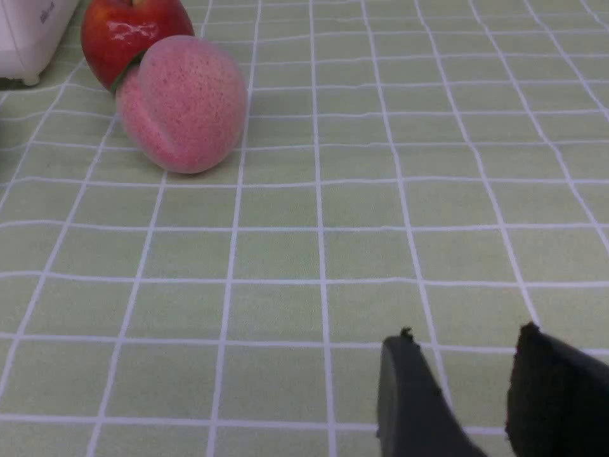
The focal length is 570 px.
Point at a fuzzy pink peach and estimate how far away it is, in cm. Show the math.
Position in the image: (181, 96)
Edge pixels: (144, 152), (229, 55)
Span in the image = sqrt((229 - 144)^2 + (152 - 55)^2) = 129 px
True span ≈ 7.7 cm
Distance from the camera = focal length * true span / span in the image = 570 * 7.7 / 129 = 34.0 cm
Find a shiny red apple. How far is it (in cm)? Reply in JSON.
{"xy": [125, 24], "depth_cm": 38.9}
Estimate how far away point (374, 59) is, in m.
0.464
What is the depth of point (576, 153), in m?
0.357
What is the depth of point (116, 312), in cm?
29.0
